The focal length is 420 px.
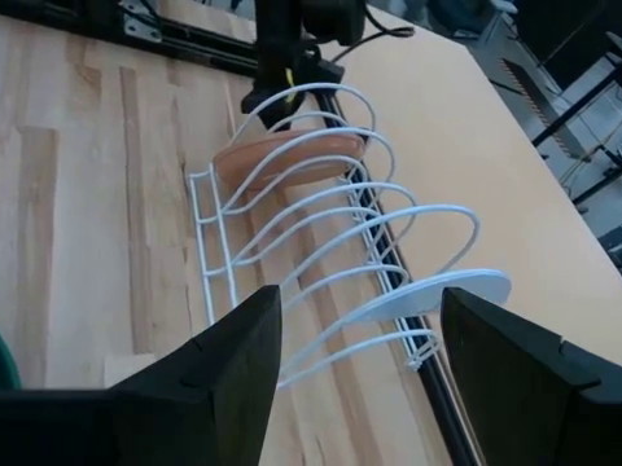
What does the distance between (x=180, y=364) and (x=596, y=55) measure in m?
5.578

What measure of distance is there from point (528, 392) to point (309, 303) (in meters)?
0.452

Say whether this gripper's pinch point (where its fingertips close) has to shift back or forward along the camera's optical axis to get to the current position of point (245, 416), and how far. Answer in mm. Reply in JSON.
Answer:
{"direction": "back", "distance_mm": 35}

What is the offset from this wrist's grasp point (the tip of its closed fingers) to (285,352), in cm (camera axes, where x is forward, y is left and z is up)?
(35.5, 4.2, -11.4)

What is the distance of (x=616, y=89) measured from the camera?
254.6 cm

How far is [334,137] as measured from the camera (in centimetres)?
45.2

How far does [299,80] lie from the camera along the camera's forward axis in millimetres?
534

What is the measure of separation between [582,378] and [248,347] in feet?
0.173

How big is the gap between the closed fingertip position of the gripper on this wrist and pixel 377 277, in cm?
49.4

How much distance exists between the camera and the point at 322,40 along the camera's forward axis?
50.3 cm

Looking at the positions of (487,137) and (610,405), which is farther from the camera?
(487,137)

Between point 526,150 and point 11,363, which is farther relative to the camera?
point 526,150

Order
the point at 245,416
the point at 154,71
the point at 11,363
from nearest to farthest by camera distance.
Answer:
1. the point at 245,416
2. the point at 11,363
3. the point at 154,71

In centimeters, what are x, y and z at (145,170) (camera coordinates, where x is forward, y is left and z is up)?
(51.5, 20.1, 7.7)

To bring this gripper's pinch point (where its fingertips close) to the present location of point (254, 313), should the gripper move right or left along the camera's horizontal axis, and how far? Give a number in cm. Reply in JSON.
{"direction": "left", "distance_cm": 2.6}

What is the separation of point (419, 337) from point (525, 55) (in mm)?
5213

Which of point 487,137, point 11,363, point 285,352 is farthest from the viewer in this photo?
point 487,137

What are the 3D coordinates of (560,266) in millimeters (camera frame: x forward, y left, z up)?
(891, -545, -72)

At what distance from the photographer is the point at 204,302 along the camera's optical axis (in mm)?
454

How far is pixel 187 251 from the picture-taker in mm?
479

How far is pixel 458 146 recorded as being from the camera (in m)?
0.975

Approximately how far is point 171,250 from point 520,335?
44.1 centimetres

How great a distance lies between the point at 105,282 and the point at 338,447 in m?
0.288

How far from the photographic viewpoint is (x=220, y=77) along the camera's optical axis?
2.253 feet

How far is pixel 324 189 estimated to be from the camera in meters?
0.656

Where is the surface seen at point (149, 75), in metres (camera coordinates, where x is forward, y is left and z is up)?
(0.612, 0.233, 0.228)

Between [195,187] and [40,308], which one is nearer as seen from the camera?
[40,308]
